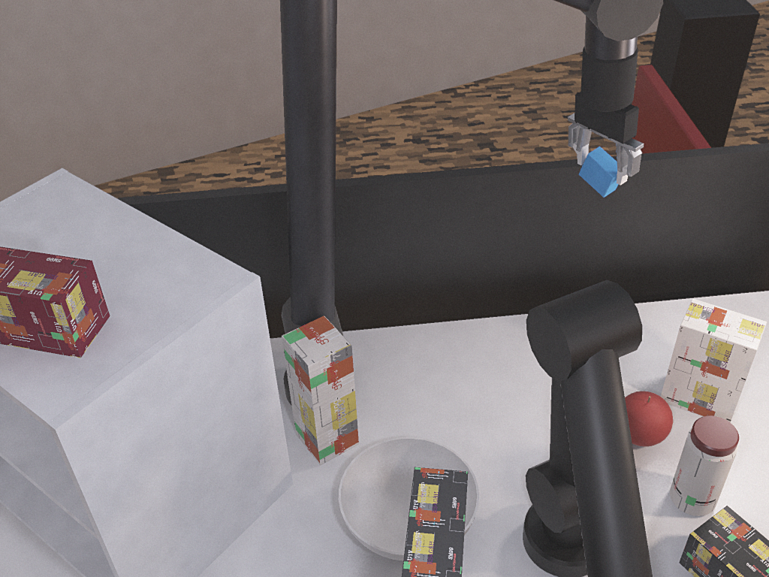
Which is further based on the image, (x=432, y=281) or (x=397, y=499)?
(x=432, y=281)

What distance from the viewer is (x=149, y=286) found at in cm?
95.3

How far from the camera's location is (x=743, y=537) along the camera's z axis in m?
1.059

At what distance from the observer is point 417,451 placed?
1201 mm

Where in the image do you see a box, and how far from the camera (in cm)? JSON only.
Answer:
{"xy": [321, 388], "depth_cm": 114.1}

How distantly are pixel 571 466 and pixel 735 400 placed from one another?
37.3cm

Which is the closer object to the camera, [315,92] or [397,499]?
[315,92]

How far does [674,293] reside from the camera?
1551 millimetres

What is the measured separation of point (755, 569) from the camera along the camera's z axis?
1.026 m

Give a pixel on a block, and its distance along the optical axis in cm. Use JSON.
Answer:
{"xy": [600, 171], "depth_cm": 116.8}

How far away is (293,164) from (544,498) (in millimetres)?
497

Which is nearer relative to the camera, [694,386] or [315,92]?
[315,92]

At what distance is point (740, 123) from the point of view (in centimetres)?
353.4

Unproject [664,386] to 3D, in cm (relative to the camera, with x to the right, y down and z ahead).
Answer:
(41.2, 14.4, 128.6)

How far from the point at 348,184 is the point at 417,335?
0.277m

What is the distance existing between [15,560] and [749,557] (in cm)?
91.8

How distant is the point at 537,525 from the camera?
1115mm

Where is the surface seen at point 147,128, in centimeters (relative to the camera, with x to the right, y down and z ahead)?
(-88.9, -59.9, 328.4)

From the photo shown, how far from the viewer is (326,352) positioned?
111.7 cm
